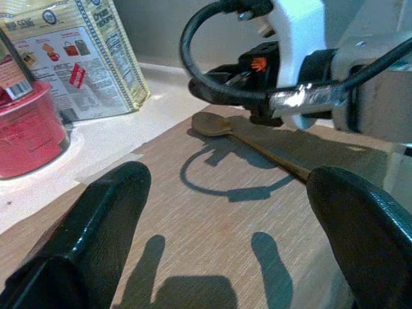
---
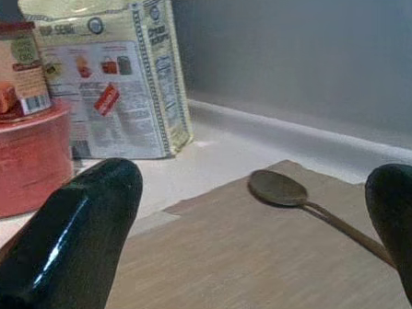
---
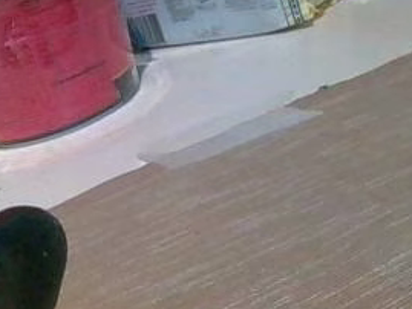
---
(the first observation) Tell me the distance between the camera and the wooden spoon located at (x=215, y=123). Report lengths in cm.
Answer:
32.6
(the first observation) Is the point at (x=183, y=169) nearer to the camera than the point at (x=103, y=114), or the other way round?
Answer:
point at (x=183, y=169)
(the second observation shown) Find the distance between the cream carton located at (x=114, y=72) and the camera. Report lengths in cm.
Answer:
39.4
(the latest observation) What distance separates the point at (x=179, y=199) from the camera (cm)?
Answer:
23.1
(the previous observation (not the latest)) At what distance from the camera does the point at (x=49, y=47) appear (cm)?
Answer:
40.1
